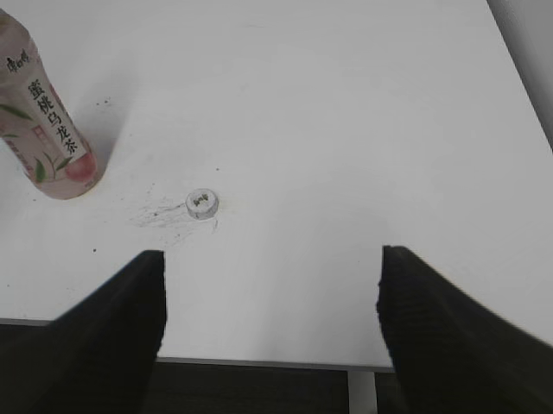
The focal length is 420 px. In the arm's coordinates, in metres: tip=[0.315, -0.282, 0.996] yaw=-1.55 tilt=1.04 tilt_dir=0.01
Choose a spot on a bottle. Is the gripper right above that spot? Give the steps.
Bottle: pixel (39, 131)
Where the gripper would land: (265, 409)
Error right in the picture ~ -0.189 m
Error up in the picture ~ 0.199 m
Picture right, in the arm's axes = (cos(yaw), sin(yaw)) = (cos(-1.55), sin(-1.55)) = (0.021, -1.000)
Picture up, in the arm's axes = (-sin(yaw), cos(yaw)) = (1.000, 0.021)
Move = error right * picture right + error up * picture up = -0.189 * (0.021, -1.000) + 0.199 * (1.000, 0.021) = (0.195, 0.193) m
New position = tip + move = (0.315, -0.282) + (0.195, 0.193) = (0.510, -0.089) m
Distance to move = sqrt(0.195**2 + 0.193**2) = 0.274 m
Lined up (within 0.02 m)? 0.274 >= 0.02, so no
